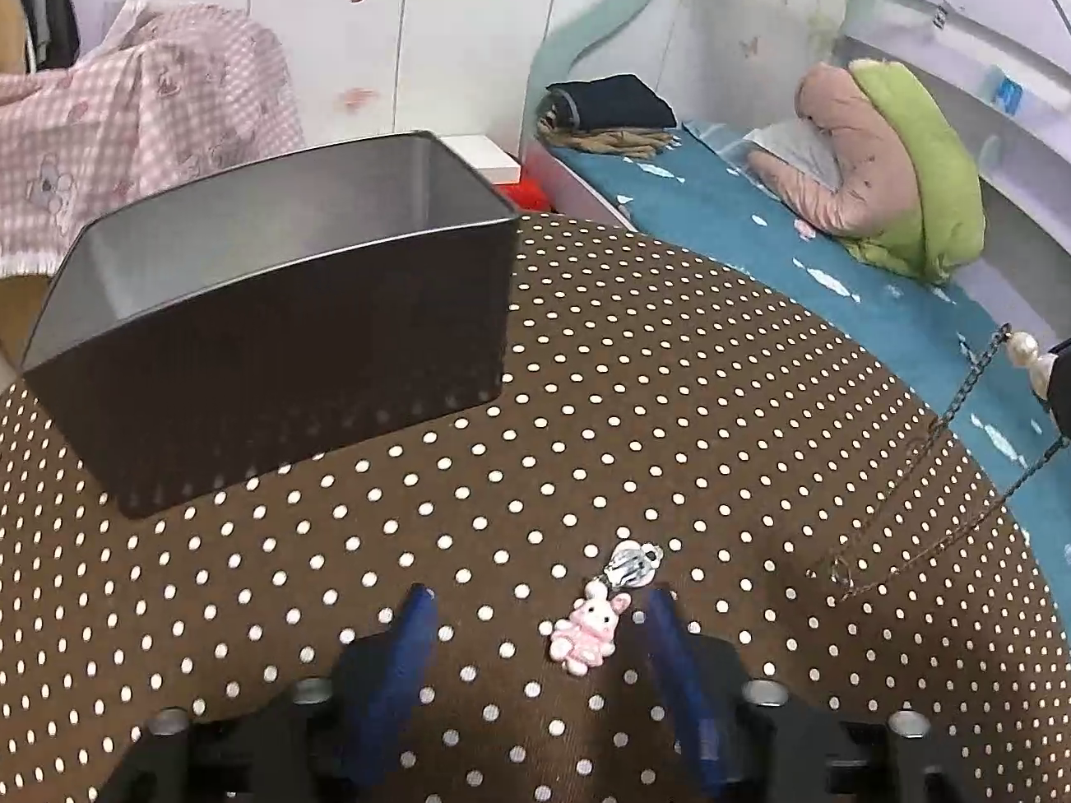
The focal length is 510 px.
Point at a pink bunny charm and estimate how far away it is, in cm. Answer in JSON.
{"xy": [581, 638], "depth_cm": 12.4}
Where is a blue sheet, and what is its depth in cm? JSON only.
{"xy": [691, 200], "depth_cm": 103.8}
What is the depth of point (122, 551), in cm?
11.9
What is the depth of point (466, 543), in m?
0.142
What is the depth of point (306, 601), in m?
0.124
